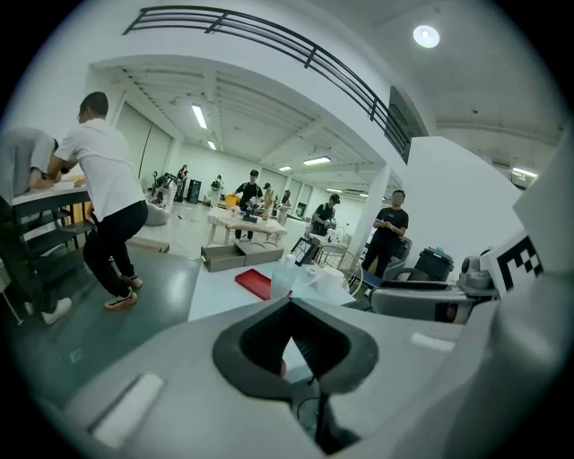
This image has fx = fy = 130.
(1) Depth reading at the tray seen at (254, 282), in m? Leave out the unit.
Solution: 0.48
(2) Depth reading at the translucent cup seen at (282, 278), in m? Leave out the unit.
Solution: 0.41
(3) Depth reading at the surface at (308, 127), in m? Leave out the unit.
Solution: 2.15
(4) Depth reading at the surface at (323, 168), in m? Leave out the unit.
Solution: 4.04
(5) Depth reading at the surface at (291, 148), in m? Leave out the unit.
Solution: 3.43
